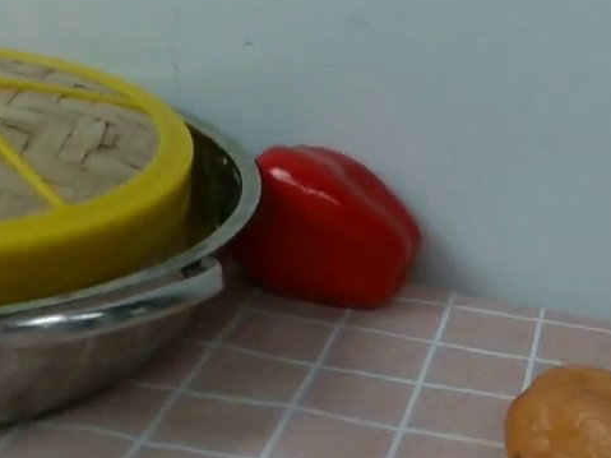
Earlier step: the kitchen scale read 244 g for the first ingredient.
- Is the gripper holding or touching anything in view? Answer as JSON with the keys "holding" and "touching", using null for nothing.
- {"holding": null, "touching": null}
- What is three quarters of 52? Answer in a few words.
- 39
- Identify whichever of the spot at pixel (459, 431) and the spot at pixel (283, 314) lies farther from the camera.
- The spot at pixel (283, 314) is the more distant one.
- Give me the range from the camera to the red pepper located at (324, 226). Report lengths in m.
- The camera is 0.568 m from the red pepper located at (324, 226).
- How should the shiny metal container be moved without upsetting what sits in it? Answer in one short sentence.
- Grip it firmly by the handle, support the other side, and keep it level.
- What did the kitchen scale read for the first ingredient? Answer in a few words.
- 244 g
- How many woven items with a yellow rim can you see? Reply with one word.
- One
